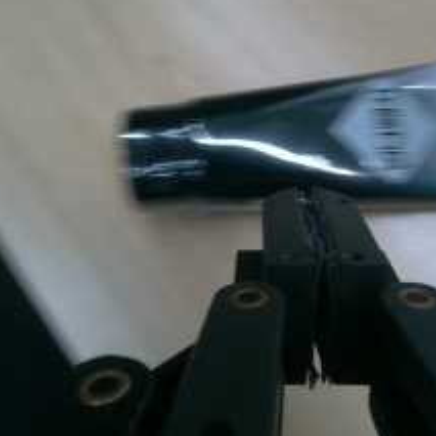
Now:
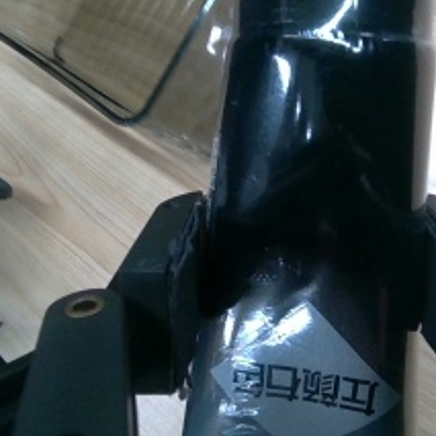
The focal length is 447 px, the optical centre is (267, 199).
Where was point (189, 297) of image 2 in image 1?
on the gripper
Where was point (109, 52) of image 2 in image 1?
out of view
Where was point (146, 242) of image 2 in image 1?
on the gripper
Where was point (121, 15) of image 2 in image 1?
out of view
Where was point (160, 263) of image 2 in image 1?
on the gripper
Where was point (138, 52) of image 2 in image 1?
out of view
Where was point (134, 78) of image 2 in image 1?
out of view
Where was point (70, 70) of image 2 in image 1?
out of view
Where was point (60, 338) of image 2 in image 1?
on the gripper
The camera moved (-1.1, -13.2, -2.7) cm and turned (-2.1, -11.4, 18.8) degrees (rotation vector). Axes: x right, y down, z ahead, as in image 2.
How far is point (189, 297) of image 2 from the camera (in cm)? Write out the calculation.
Same point in image 1: it moves with the camera, so can't triangulate
Depth ≈ 7.8 cm
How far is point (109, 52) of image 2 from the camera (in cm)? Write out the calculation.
Same point in image 1: out of view, so can't triangulate
Depth ≈ 27.4 cm
